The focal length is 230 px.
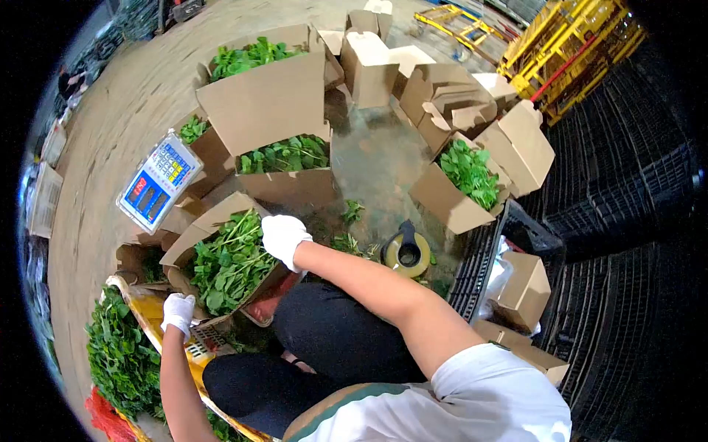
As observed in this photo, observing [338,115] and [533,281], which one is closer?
[533,281]

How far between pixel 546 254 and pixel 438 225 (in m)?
0.463

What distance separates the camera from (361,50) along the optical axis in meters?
0.647

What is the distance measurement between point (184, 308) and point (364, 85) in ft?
2.866

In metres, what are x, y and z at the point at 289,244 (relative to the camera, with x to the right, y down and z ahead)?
(-0.114, 0.029, 0.348)

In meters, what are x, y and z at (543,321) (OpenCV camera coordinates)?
(0.660, 0.344, 0.563)

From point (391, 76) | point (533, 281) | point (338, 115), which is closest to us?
point (533, 281)

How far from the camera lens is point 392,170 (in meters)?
0.836

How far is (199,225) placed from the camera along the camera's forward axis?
1.276 feet

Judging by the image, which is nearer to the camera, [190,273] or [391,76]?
[190,273]

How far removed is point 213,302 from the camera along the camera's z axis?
1.267 ft

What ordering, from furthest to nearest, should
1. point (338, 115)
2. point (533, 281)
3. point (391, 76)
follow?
point (338, 115) → point (391, 76) → point (533, 281)

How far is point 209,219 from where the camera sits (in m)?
0.395

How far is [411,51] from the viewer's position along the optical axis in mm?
774

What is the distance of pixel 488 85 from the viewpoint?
0.691 m

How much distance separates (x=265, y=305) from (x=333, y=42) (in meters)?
1.137

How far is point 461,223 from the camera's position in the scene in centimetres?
72.5

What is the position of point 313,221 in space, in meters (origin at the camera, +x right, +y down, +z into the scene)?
(-0.164, -0.018, 0.764)

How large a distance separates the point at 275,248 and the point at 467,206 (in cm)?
58.7

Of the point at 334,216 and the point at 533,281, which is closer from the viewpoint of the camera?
the point at 533,281

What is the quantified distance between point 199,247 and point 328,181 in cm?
50.7

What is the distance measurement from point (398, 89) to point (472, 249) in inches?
28.62

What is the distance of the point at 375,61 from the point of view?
0.646 m
